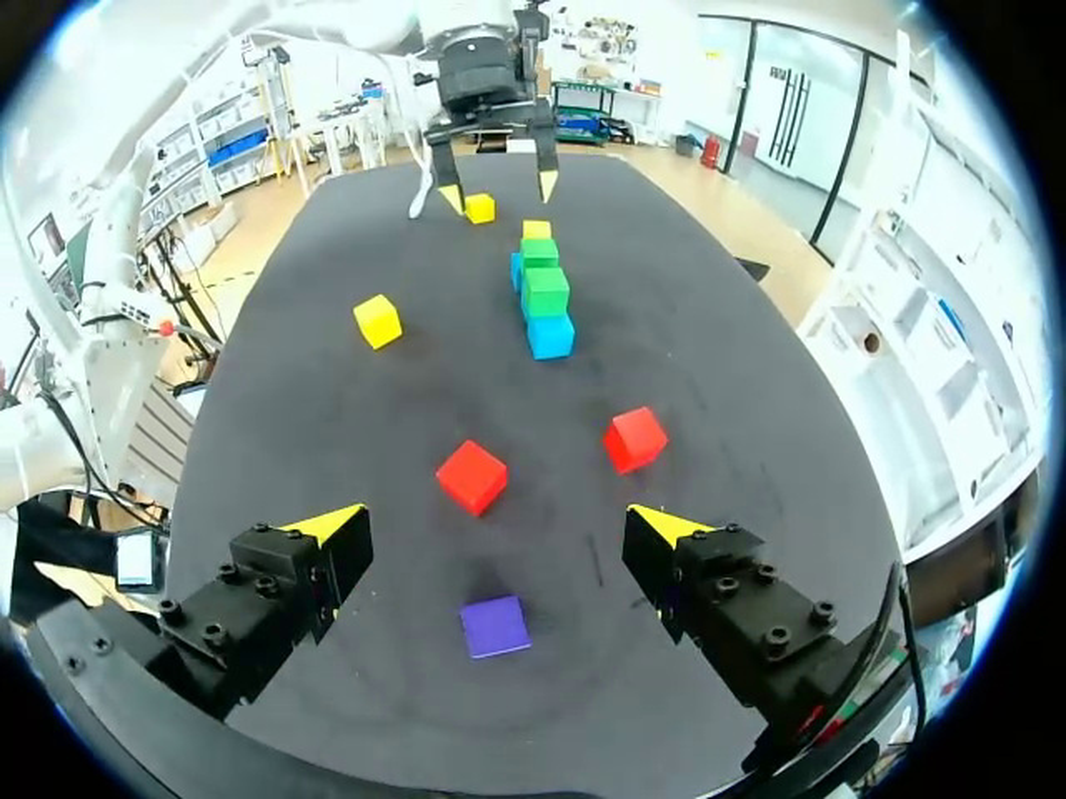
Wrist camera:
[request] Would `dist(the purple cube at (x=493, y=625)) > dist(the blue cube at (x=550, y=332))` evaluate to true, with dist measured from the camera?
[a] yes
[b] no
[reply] b
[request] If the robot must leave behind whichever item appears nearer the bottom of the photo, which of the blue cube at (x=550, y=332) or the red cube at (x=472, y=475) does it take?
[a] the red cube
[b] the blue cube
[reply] b
